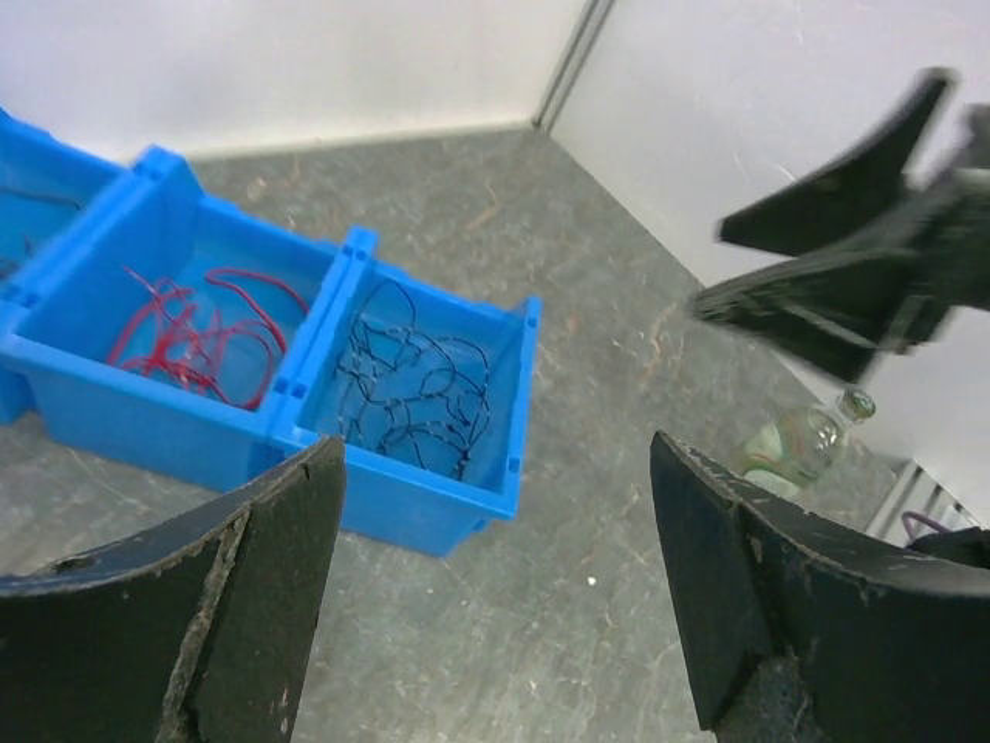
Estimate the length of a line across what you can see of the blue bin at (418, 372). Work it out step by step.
Actual size ≈ 14.9 cm
Edge pixels: (298, 381), (525, 436)
Size in pixels = √((525 − 298)² + (436 − 381)²) = 234 px
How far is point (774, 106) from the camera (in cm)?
74.6
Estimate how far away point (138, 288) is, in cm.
44.9
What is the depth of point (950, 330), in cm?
69.1
